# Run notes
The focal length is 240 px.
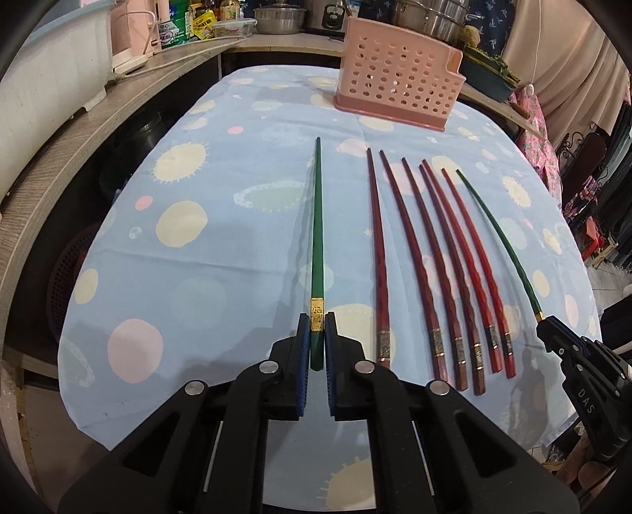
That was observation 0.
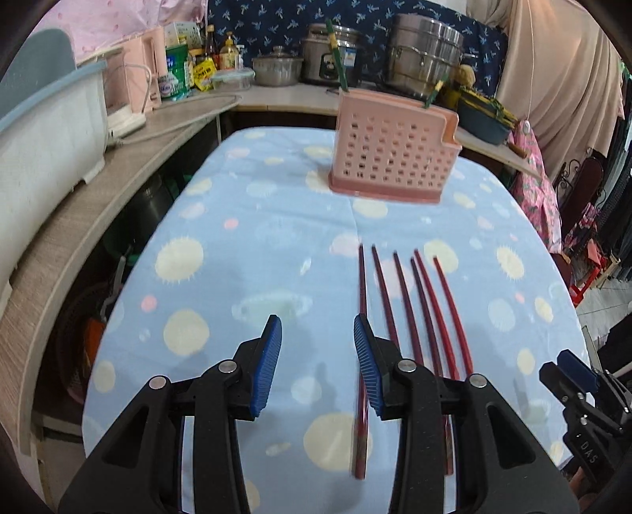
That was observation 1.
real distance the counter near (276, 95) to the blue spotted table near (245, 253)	594 mm.
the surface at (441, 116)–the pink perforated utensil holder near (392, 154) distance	88 mm.
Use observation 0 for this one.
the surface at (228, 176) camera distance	210 mm.
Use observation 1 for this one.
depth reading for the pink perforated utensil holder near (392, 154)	295 mm.
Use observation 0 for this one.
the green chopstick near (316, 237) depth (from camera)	172 mm.
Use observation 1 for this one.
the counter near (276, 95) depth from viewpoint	607 mm.
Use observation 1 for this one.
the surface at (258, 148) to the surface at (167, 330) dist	367 mm.
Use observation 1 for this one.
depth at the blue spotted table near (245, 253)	259 mm.
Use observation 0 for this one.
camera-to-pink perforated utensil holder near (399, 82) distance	259 mm.
